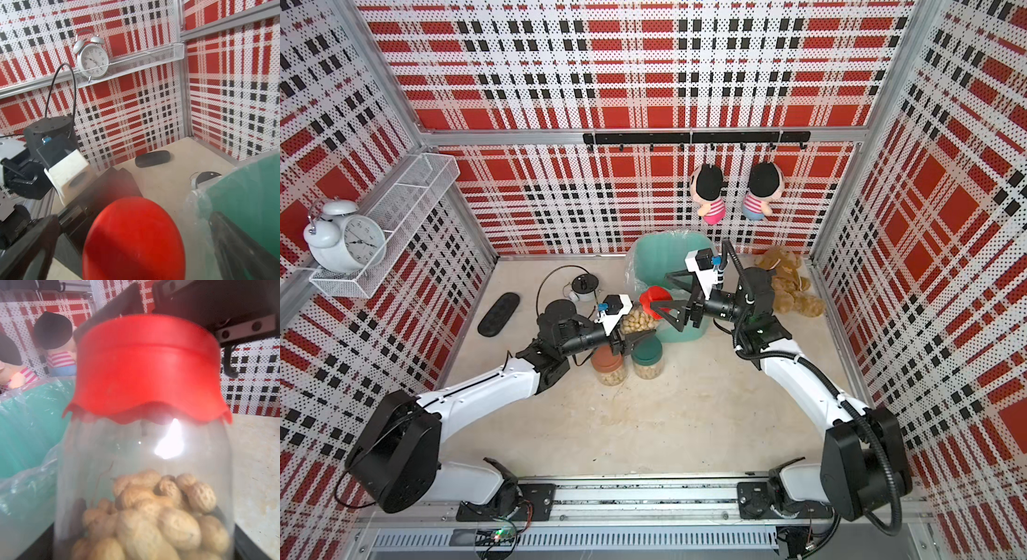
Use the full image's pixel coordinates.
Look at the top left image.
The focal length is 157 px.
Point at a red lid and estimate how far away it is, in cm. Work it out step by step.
Position in the image: (132, 239)
Opposite edges: (86, 238), (181, 238)
Apparent size = 181 − 86 = 95 px
True size ≈ 5.7 cm
Distance from the camera = focal length × true size ÷ apparent size = 157 × 5.7 ÷ 95 = 9.4 cm
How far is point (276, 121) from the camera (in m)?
0.471
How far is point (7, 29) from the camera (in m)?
0.536
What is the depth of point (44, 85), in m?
0.601
